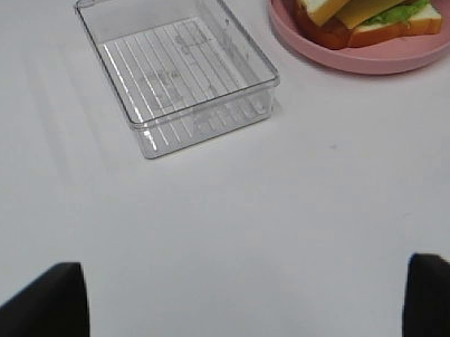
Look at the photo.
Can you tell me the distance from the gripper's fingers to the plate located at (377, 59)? 42.9 centimetres
